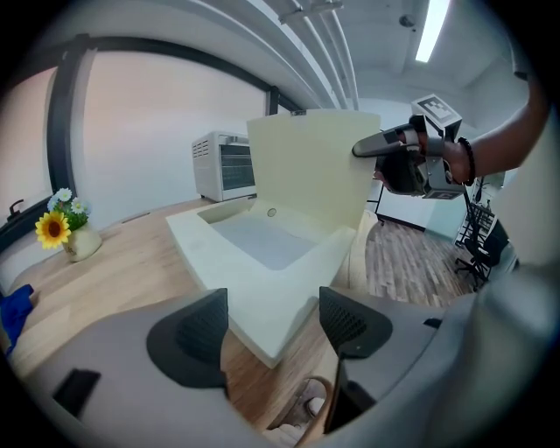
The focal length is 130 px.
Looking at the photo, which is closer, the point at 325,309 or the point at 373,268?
the point at 325,309

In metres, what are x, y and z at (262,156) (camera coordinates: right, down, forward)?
(-0.038, -0.173, 0.307)

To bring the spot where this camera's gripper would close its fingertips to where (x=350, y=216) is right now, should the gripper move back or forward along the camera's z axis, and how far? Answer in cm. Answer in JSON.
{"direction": "forward", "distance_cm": 12.9}

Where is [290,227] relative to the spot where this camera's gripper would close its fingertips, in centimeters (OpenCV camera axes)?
(2.2, -4.8, 20.1)

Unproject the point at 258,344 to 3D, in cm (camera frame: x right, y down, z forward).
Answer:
(-1.4, 9.3, 8.0)

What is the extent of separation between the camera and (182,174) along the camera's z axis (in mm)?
760

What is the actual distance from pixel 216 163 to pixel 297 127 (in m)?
0.303

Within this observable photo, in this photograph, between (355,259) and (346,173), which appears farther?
(355,259)

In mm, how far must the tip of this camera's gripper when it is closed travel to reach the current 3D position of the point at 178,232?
190

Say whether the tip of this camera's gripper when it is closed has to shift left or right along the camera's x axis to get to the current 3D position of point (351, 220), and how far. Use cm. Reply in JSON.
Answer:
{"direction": "right", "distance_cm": 13.9}

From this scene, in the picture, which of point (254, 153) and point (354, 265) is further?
point (254, 153)

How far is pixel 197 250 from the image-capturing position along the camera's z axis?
150 mm

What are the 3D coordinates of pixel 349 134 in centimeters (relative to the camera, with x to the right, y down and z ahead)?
(12.3, -15.5, 18.2)

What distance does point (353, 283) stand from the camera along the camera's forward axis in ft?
0.614

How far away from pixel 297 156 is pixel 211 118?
1008 millimetres

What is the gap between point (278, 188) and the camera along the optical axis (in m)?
0.321

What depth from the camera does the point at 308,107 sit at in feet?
4.918

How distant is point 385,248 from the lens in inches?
63.00

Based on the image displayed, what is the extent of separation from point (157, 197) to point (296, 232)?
0.908 metres

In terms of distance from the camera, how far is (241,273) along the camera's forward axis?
111mm

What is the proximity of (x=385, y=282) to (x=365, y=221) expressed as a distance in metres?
1.178

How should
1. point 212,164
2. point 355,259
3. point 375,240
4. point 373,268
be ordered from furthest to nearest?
point 375,240 > point 373,268 > point 212,164 > point 355,259

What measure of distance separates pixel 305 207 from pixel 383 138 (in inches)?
7.90

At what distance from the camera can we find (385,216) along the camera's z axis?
2.590 metres

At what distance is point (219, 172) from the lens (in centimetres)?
42.2

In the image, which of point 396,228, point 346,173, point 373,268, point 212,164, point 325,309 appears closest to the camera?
point 325,309

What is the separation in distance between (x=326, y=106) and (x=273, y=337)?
105.77 inches
